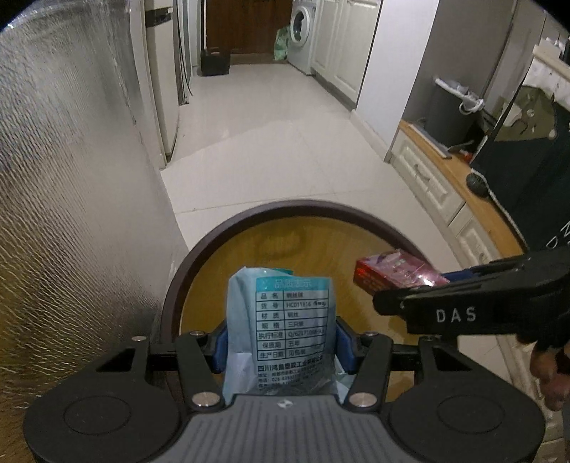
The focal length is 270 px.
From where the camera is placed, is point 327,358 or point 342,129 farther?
point 342,129

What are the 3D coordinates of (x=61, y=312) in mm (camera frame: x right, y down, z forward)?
(-148, 34, 127)

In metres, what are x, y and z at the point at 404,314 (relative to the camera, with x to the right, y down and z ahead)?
(0.061, 0.027, 0.124)

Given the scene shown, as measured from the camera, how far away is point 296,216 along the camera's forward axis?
0.883ft

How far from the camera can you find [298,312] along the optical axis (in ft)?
0.369

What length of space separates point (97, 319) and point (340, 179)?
1110 mm

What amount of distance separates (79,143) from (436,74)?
1.297 metres

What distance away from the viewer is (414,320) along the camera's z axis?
119 mm

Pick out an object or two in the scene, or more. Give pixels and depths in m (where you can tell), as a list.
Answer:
- grey bin (449, 110): 0.828 m
- round bin (185, 267): 0.207 m
- washing machine (301, 21)
- light blue plastic packet (281, 320): 0.110 m
- red pack (392, 272): 0.187 m

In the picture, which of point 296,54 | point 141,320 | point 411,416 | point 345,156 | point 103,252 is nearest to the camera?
point 411,416

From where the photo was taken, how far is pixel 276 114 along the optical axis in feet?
4.695

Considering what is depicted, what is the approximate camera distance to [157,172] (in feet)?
1.197

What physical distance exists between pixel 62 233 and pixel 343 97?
188.9 cm

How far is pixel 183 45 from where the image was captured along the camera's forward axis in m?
1.135

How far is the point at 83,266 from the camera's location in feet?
0.528

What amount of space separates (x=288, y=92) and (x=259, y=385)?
2029 mm

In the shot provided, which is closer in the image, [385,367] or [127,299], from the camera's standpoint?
[385,367]

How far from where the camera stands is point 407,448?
0.134 ft
